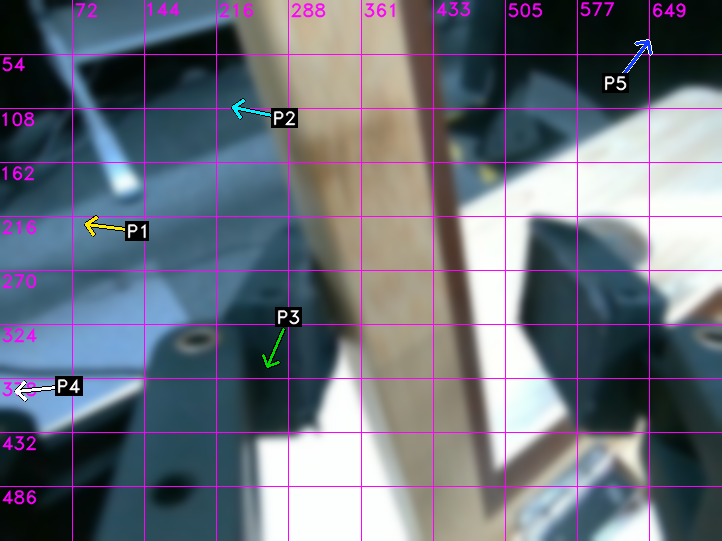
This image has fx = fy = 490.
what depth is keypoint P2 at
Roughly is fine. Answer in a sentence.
I'd estimate 177 cm.
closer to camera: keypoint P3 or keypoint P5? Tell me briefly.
Closer: keypoint P3
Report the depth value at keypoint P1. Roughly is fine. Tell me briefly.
Close to 138 cm.
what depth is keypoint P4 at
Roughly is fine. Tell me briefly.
Close to 103 cm.
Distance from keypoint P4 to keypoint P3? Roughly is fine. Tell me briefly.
Roughly 119 cm.
